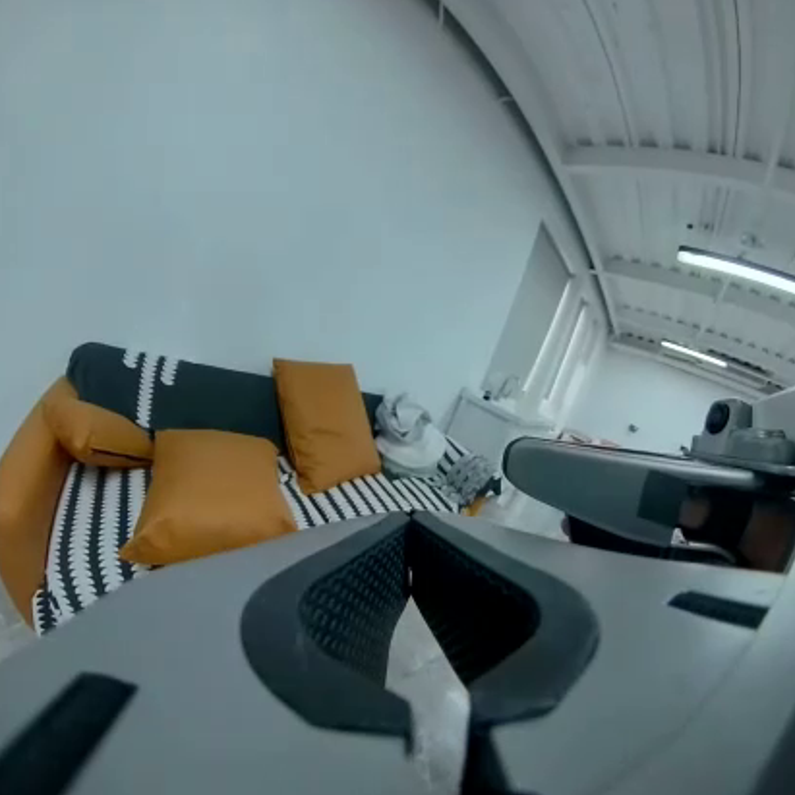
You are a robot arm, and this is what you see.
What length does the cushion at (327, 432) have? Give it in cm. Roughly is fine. Around 49 cm.
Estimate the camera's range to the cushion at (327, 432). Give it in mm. Around 1062 mm.
